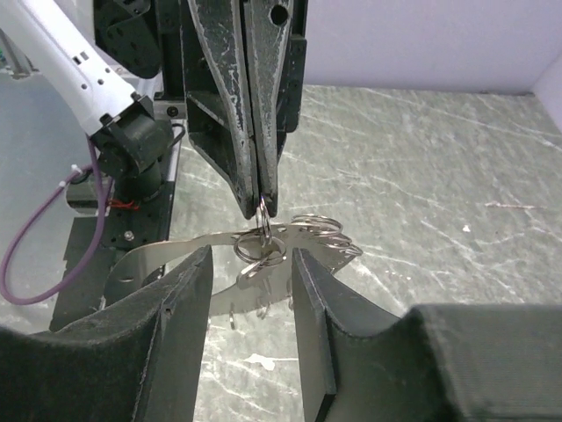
- 3D dist the point at (422, 272) to the point at (334, 131): 28.2 centimeters
- closest between the point at (560, 47) and the point at (558, 302): the point at (558, 302)
- distance camera to the point at (409, 54): 72.8 centimeters
- depth to the point at (181, 403): 9.2 centimeters
- closest between the point at (493, 251) and the point at (334, 131): the point at (493, 251)
- the point at (422, 272) observed depth: 52.5 centimeters
- 3D dist the point at (409, 54) to the point at (493, 251): 39.7 centimeters
